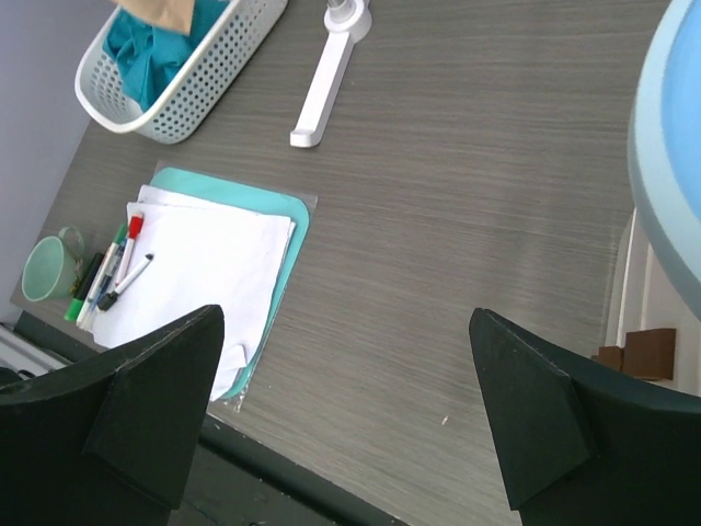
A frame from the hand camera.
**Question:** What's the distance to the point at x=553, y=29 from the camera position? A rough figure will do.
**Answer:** ~18 in

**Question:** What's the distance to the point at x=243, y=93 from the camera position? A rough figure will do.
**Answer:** ~24 in

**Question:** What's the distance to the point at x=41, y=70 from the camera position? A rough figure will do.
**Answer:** ~28 in

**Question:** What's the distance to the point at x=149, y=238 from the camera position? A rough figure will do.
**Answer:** ~24 in

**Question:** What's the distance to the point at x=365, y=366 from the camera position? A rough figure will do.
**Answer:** ~17 in

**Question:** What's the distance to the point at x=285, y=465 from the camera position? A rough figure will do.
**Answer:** ~18 in

